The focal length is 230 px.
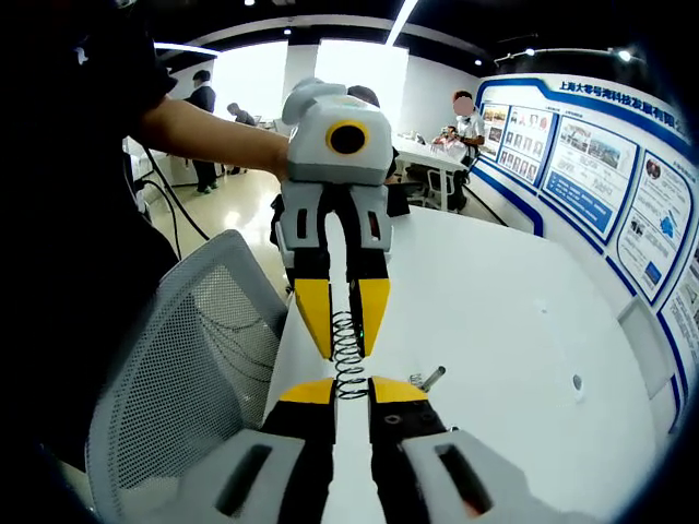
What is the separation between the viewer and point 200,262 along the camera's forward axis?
0.771ft

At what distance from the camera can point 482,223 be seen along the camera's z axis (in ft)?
2.546

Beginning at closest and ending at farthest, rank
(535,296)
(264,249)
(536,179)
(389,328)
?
(389,328) → (535,296) → (264,249) → (536,179)

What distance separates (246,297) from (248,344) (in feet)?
0.231

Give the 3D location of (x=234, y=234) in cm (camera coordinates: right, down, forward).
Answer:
(-16.1, -4.9, 27.9)

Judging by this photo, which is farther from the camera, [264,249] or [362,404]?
[264,249]

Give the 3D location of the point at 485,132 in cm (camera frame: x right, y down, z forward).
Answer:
(232.3, -243.1, 304.3)

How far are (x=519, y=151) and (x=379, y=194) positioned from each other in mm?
3469

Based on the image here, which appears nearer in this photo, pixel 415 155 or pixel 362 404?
pixel 362 404

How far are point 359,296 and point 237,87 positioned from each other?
5.298 m

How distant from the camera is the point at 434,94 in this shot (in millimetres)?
3178

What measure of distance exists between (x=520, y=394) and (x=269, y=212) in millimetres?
2453

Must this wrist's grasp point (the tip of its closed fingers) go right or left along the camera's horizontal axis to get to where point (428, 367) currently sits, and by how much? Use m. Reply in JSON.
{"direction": "right", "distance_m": 0.109}

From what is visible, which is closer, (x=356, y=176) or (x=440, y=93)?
(x=356, y=176)

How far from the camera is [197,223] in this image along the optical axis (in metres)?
1.966

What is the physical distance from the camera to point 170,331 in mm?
189

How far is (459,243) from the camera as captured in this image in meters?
0.619

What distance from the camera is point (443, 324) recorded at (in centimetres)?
38.1

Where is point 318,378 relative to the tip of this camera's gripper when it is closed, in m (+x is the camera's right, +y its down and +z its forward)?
(-0.051, 0.083, 0.158)

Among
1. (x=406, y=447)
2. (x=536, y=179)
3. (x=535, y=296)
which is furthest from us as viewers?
(x=536, y=179)

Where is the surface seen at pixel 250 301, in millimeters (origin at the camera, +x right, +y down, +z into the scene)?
(-154, 47, 319)

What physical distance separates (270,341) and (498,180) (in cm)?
376.5

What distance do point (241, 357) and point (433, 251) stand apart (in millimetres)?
490

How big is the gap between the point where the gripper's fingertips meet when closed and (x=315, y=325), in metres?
0.040

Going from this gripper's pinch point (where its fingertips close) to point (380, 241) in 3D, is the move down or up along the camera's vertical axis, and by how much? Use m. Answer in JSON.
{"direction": "up", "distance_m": 0.082}

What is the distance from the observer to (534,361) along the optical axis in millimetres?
319

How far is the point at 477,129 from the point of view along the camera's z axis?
6.341ft
